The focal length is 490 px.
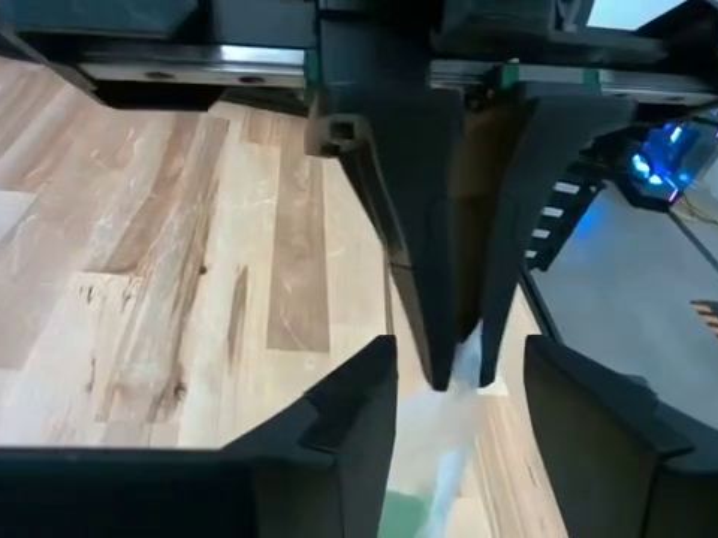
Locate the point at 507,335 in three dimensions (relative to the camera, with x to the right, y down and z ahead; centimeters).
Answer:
(12.4, 5.5, 39.2)

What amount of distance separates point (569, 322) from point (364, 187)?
1604mm

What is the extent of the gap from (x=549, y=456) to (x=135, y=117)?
53.4cm

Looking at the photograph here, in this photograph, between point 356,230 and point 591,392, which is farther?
point 356,230

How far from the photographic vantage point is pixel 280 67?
0.371 feet

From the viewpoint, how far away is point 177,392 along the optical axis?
11.63 inches

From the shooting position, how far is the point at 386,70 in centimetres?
10.5

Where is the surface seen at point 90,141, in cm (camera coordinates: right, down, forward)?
(-24.3, -11.6, 46.4)

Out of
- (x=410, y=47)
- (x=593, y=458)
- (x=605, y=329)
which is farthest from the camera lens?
(x=605, y=329)

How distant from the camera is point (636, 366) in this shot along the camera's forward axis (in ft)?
4.833

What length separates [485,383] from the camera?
5.05 inches

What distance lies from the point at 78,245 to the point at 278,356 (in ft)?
0.555

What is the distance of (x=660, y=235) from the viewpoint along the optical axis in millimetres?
2199

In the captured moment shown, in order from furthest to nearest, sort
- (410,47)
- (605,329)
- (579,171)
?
(605,329), (579,171), (410,47)

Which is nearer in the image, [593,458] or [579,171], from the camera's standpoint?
[593,458]

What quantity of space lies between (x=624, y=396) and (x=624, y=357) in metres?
1.666

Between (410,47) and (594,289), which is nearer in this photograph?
(410,47)

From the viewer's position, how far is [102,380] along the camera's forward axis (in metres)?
0.292

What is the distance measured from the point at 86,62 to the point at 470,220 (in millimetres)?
95

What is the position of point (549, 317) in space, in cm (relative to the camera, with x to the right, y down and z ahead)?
(17.1, 4.4, 41.9)

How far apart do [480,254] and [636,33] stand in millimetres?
74

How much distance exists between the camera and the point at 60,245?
36.2 cm

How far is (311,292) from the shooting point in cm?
38.2
